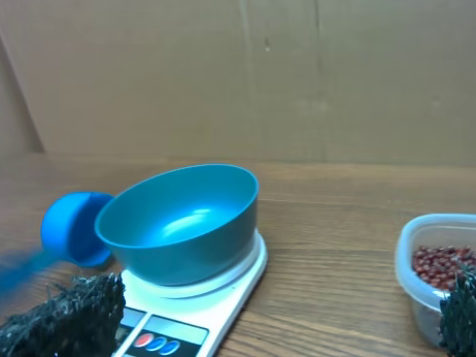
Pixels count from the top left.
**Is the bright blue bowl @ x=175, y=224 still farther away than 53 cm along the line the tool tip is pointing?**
No

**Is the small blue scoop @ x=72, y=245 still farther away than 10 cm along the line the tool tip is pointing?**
Yes

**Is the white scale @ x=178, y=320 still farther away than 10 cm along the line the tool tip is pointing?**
Yes

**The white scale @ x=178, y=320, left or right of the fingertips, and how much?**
Left by 102 mm

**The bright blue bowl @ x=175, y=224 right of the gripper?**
No

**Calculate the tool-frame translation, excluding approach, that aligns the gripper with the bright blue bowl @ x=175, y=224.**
Left by 143 mm and down by 164 mm

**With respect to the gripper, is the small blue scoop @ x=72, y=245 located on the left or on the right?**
Left

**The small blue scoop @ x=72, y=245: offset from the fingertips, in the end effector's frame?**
Left by 255 mm, down by 170 mm and forward by 244 mm

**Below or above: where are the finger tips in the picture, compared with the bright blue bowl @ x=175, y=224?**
Below

